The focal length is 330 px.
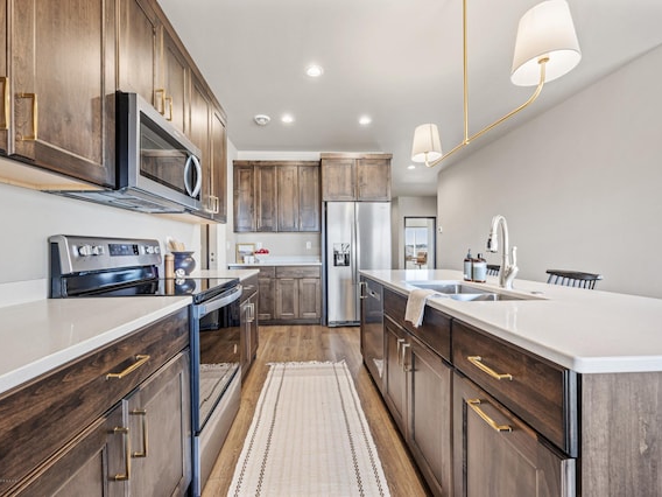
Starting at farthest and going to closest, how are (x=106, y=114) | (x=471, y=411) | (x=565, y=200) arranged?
(x=565, y=200)
(x=106, y=114)
(x=471, y=411)

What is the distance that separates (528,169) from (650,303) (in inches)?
140

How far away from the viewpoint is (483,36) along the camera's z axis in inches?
97.4

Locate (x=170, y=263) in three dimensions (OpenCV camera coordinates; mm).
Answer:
(-1060, 96, 2119)

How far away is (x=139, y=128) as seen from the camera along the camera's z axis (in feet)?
4.51

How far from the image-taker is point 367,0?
2.07m

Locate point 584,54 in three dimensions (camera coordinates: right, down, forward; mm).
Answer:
(2094, -1608, 2766)

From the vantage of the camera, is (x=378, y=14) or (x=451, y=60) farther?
(x=451, y=60)

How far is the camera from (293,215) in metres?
4.96

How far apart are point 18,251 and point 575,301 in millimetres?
2193

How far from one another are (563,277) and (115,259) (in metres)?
2.86

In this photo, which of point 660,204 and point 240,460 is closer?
point 240,460

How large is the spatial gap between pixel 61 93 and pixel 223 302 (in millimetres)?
1100

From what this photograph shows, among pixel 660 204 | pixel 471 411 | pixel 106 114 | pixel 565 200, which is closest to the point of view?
pixel 471 411

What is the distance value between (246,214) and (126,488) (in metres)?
4.27

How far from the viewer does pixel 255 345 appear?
10.0 ft

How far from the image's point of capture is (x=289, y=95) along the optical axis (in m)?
3.33

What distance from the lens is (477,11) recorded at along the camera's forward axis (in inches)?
86.6

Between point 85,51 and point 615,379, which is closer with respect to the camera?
point 615,379

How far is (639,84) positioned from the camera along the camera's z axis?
2858 mm

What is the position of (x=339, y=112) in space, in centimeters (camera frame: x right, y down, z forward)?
(9, -157, 377)

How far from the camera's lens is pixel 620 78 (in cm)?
302

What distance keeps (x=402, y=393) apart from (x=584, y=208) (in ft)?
10.0
